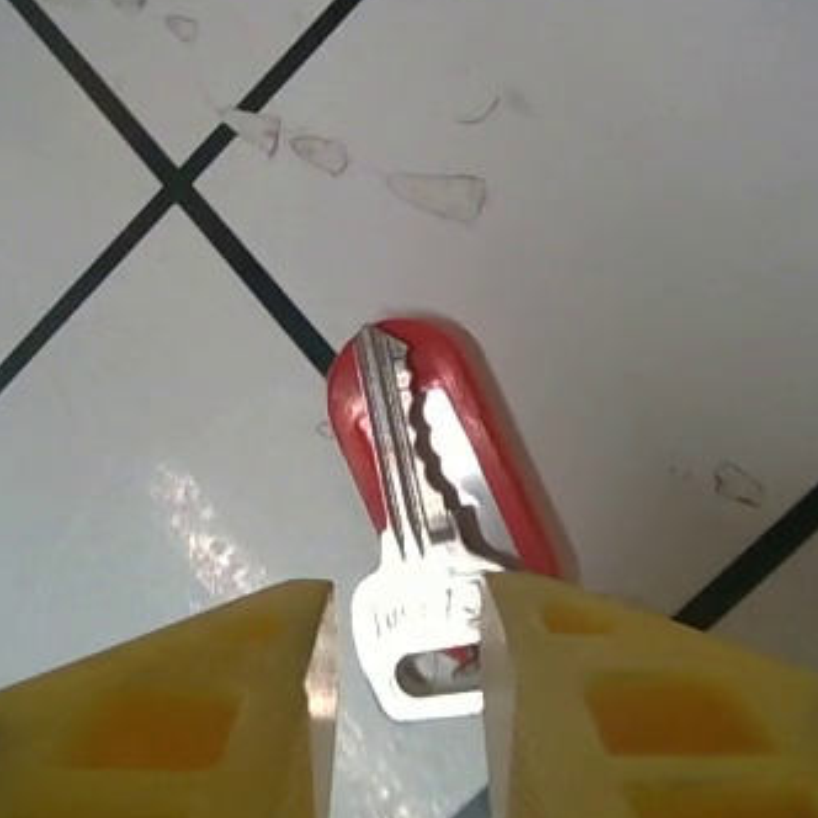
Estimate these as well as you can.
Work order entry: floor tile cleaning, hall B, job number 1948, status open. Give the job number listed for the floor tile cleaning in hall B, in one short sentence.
The job number is 1948.
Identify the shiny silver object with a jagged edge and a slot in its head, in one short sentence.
It is a metal key.
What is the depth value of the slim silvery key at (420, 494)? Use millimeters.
132
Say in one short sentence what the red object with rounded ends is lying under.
The red object is under a silver key.
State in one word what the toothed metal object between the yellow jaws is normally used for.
Unlocking
